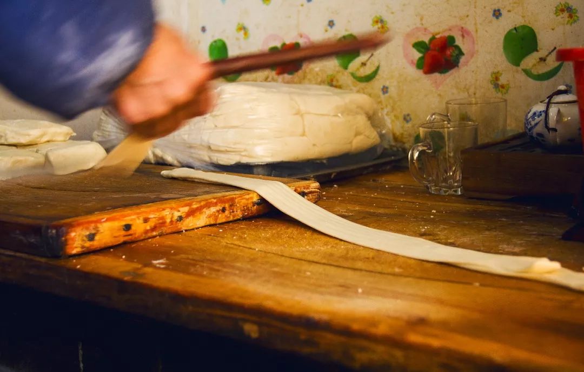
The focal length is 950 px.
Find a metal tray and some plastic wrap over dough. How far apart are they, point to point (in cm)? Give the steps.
Metal tray: pixel (324, 166), depth ≈ 142.9 cm
Plastic wrap over dough: pixel (266, 126), depth ≈ 136.9 cm
Difference in the image plane ≈ 10.1 cm
Depth difference = 142.9 - 136.9 = 6.0 cm
Distance = sqrt(difference in the image plane^2 + depth difference^2) = sqrt(10.1^2 + 6.0^2) = 11.7 cm
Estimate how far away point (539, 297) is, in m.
0.90
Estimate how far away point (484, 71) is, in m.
1.43
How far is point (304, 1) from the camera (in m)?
1.61
